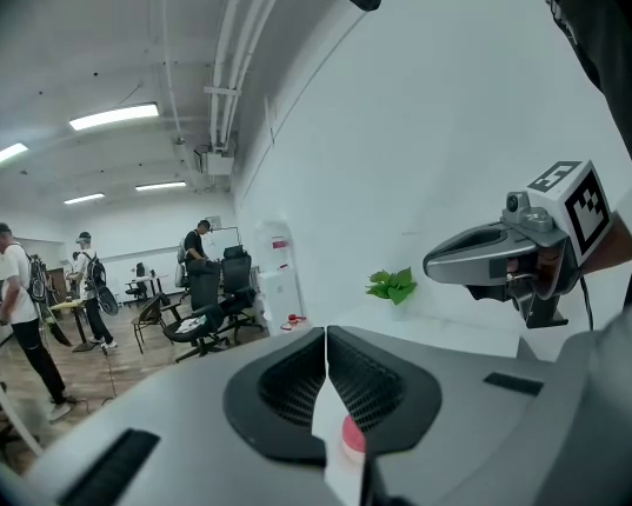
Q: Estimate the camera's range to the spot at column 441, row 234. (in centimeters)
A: It's roughly 48.9 cm from the lens.
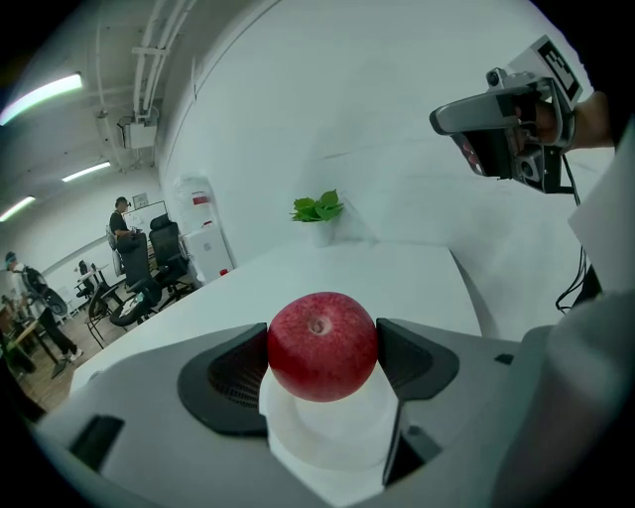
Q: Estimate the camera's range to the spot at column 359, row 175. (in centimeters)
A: It's roughly 45.1 cm from the lens.
